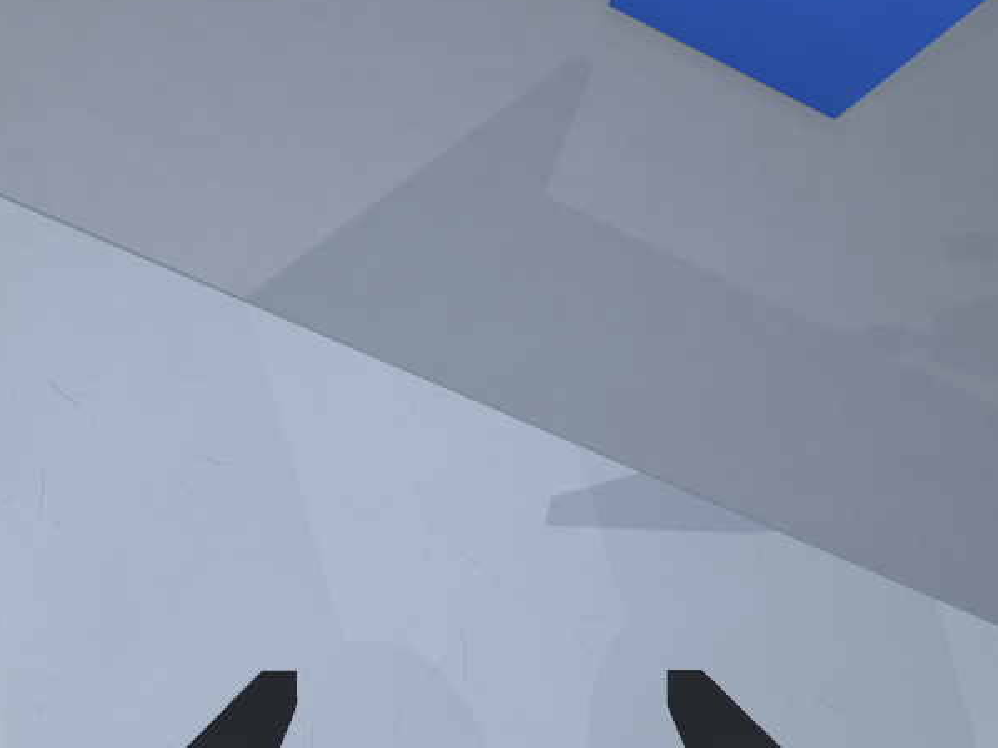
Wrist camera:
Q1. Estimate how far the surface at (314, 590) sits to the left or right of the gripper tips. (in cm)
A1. 6.1 centimetres to the left.

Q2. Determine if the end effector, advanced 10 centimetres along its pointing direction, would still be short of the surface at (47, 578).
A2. no

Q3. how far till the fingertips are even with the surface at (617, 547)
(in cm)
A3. Looks like 11.1 centimetres.

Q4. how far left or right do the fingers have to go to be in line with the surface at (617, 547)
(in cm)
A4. I'd say 5.6 centimetres to the right.

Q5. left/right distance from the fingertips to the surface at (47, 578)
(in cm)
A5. My estimate is 14.7 centimetres to the left.

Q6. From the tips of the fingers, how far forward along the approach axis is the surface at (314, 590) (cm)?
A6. I'd say 8.3 centimetres.

